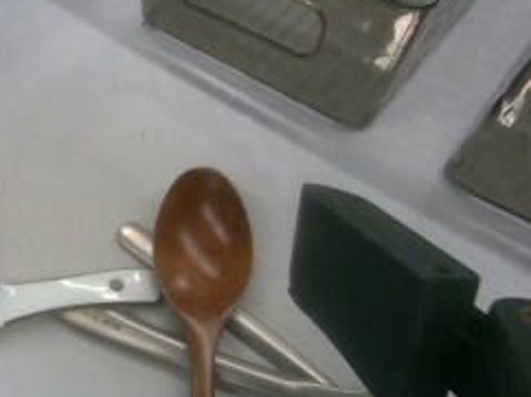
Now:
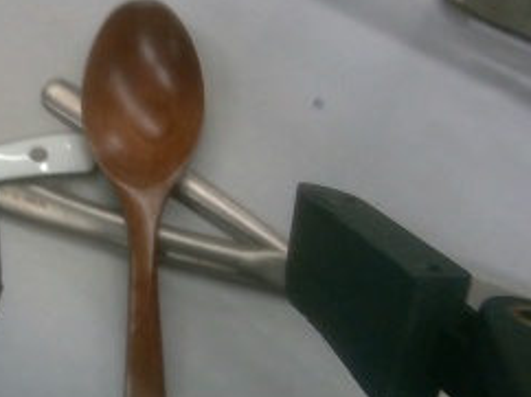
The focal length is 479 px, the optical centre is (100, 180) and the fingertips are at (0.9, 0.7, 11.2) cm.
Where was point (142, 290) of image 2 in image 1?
out of view
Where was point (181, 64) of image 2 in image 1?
[233, 221]
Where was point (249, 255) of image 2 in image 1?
[291, 384]
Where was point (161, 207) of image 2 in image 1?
[217, 337]
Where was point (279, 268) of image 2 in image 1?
[316, 396]
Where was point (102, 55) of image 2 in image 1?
[170, 209]
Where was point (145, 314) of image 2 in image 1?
out of view
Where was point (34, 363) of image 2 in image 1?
out of view
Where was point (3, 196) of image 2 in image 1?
[84, 317]
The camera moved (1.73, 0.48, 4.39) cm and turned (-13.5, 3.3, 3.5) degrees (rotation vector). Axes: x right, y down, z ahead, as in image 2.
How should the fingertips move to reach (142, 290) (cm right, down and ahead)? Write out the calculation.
Match in image 1: out of view, so can't triangulate
Depth by eye ≈ 14.4 cm
Right of the camera = (x - centre x) · depth / focal length = (142 - 100) · 14.4 / 479 = 1.3 cm
Down from the camera = (y - centre y) · depth / focal length = (290 - 180) · 14.4 / 479 = 3.3 cm
From the fingertips = (right, down, depth) - fingertips = (1.3, 3.3, 14.4) - (0.9, 0.7, 11.2) = (0.4, 2.6, 3.2) cm
Would the fingertips close on that exact spot? no
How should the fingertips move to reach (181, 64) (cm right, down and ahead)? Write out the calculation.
Match in image 1: (233, 221)
Lens distortion: small
Without the rotation = (233, 221) rotated by (13.5, -3.3, -3.5) degrees = (204, 100)
Shift in y = 100 - 64 = 36 px
Pixels from centre = 100 - 180 = -80 px
Depth = (focal length · move down - pixels from centre · move ahead) / shift = (479 · 0.48 - (-80) · 4.39) / 36 = (229.92 - (-351.2)) / 36 = 581.12 / 36 = 16.1 cm
Right of the camera = (x - centre x) · depth / focal length = (181 - 100) · 16.1 / 479 = 2.7 cm
Down from the camera = (y - centre y) · depth / focal length = (64 - 180) · 16.1 / 479 = -3.9 cm
From the fingertips = (right, down, depth) - fingertips = (2.7, -3.9, 16.1) - (0.9, 0.7, 11.2) = (1.8, -4.6, 4.9) cm
Would the fingertips close on that exact spot? no
